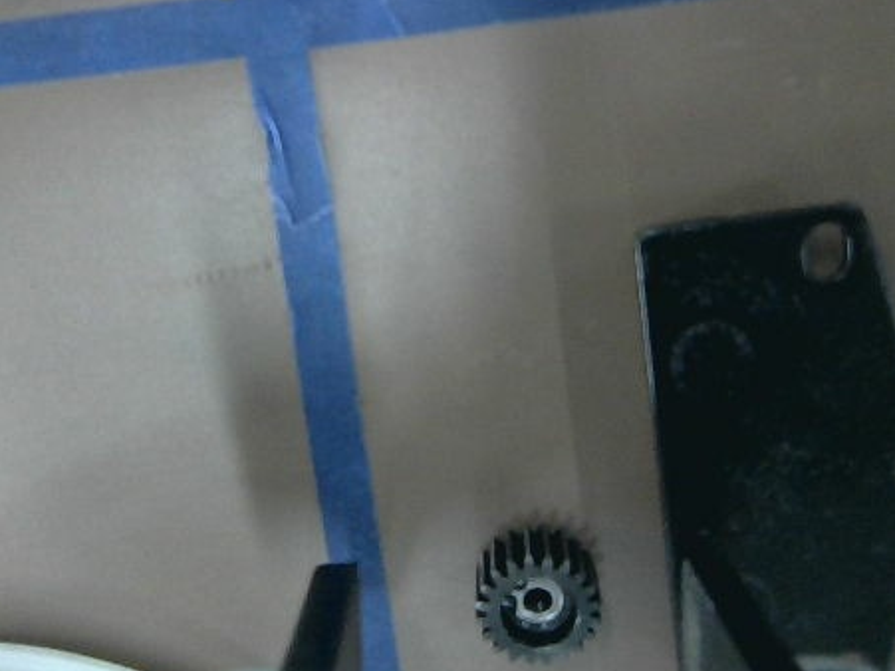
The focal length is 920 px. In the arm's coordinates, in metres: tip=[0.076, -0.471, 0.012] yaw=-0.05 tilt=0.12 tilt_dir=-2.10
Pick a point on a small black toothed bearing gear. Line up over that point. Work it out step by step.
Small black toothed bearing gear: pixel (536, 574)
Spot straight below the gripper: (517, 569)
Error right in the picture ≈ 0.004 m
Error up in the picture ≈ -0.001 m
Picture right, in the arm's axes = (cos(yaw), sin(yaw)) = (cos(-0.05), sin(-0.05)) = (0.999, -0.050)
Picture up, in the arm's axes = (-sin(yaw), cos(yaw)) = (0.050, 0.999)
Move = error right × picture right + error up × picture up = 0.004 × (0.999, -0.050) + (-0.001) × (0.050, 0.999) = (0.004, -0.001) m
Goal = tip + move = (0.076, -0.471) + (0.004, -0.001) = (0.080, -0.472) m
Distance to move = √(0.004² + (-0.001)²) = 0.004 m
Lined up before the move (within 0.02 m)? 0.004 < 0.02, so yes
